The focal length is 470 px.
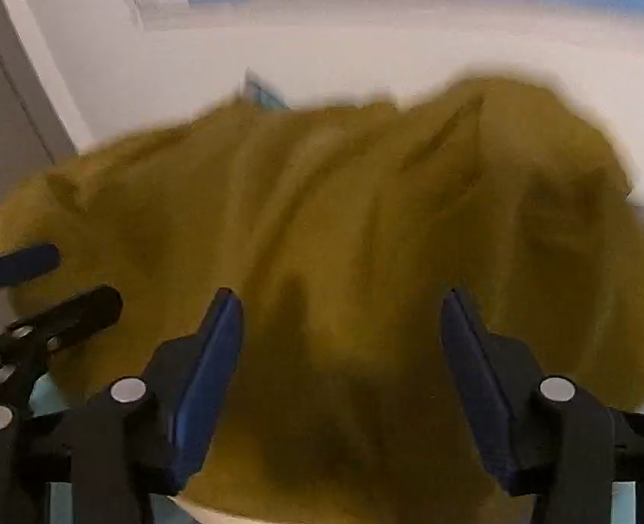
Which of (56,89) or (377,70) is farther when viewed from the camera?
(56,89)

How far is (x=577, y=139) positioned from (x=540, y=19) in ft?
0.235

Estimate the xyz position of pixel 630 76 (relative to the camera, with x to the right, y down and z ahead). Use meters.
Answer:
(0.160, -0.090, 0.192)

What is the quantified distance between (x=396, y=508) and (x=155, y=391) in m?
0.091

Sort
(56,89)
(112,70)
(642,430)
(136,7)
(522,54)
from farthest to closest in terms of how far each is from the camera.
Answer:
(56,89)
(112,70)
(136,7)
(522,54)
(642,430)

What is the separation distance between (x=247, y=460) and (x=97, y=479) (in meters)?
0.095

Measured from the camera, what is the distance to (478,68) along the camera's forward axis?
10.14 inches

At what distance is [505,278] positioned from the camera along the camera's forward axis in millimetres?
158

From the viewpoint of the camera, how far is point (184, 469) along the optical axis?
7.1cm

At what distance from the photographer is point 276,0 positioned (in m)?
0.329

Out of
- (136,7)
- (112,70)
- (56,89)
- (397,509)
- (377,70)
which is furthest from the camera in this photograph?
(56,89)

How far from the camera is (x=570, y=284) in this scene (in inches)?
6.09

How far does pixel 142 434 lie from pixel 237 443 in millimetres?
83

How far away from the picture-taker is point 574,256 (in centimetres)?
16.0

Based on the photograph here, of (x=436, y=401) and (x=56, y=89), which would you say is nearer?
(x=436, y=401)

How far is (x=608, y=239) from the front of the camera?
6.16 inches

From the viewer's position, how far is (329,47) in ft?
1.086

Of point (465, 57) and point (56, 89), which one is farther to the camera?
point (56, 89)

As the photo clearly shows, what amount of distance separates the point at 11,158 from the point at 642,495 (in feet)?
4.256

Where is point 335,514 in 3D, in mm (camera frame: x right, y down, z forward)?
(3, 82, 137)

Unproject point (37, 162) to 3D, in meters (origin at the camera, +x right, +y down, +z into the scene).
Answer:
(-0.746, -0.231, 1.056)

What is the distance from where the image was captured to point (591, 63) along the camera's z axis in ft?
0.667

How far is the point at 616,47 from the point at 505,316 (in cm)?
15.4
